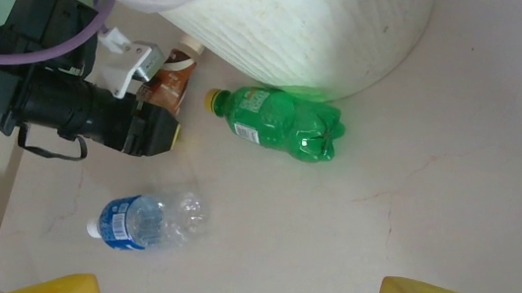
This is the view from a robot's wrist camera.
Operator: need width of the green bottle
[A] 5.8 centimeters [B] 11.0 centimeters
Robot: A
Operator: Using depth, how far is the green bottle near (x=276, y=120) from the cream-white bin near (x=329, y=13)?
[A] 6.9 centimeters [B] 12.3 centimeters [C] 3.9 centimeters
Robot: B
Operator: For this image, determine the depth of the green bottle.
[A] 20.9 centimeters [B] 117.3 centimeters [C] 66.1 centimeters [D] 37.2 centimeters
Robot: D
